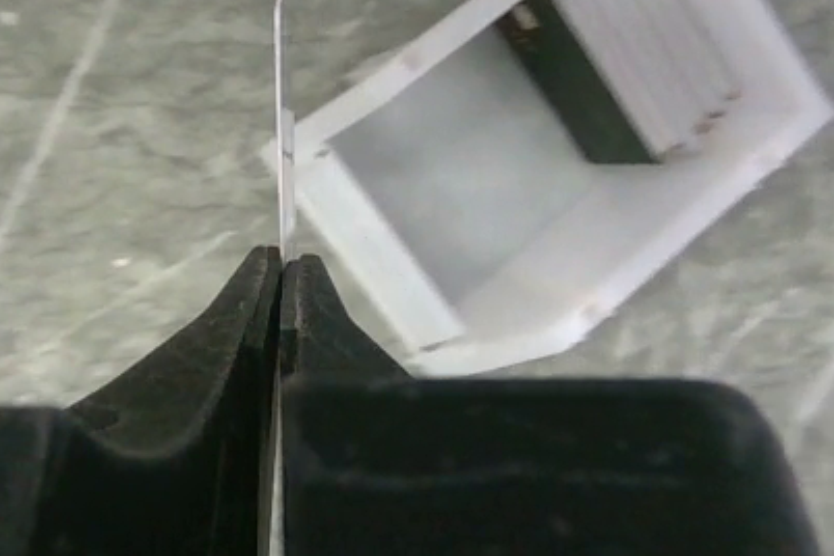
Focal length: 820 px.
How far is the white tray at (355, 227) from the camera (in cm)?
30.1
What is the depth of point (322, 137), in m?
0.30
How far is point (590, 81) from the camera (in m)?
0.32
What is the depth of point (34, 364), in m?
0.33
